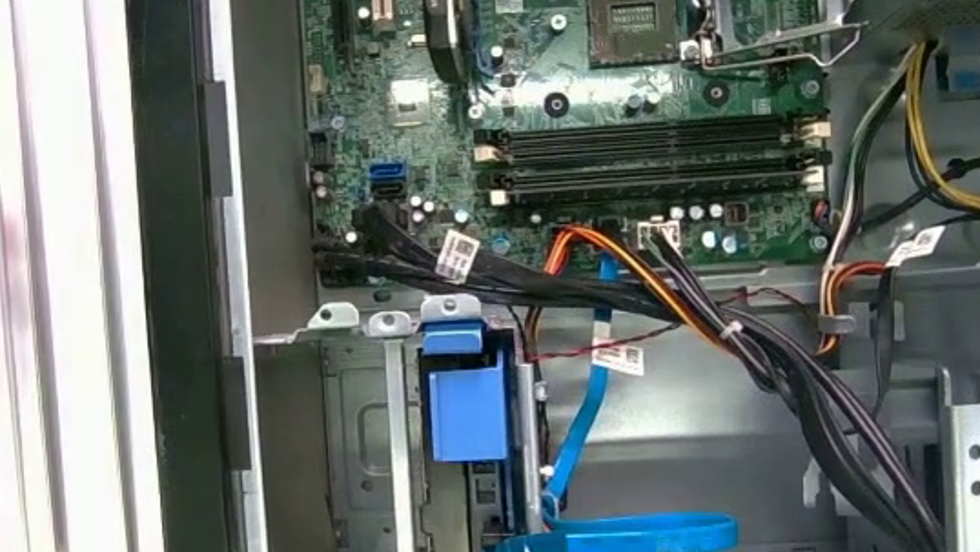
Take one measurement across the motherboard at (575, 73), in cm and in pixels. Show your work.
Physical size ≈ 24.5 cm
Edges: (306, 73), (824, 73)
Size in pixels = 824 - 306 = 518 px
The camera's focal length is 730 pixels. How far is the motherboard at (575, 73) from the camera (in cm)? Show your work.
Depth = focal length * physical size / size in pixels = 730 * 24.5 / 518 = 34.5 cm
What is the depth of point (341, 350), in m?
0.365
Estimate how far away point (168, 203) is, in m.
0.195
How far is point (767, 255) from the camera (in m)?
0.341
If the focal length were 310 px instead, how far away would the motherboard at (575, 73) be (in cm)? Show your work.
Depth = focal length * physical size / size in pixels = 310 * 24.5 / 518 = 14.7 cm
